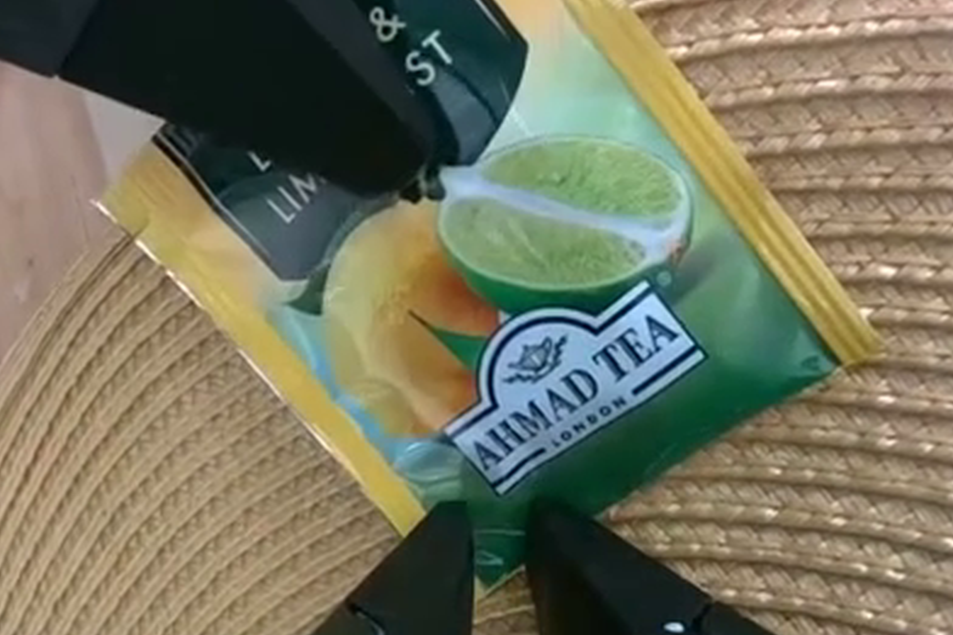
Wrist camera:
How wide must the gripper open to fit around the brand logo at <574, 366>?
approx. 1.6cm
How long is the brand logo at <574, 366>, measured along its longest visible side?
approx. 2.8cm
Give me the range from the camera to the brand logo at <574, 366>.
approx. 8.9cm
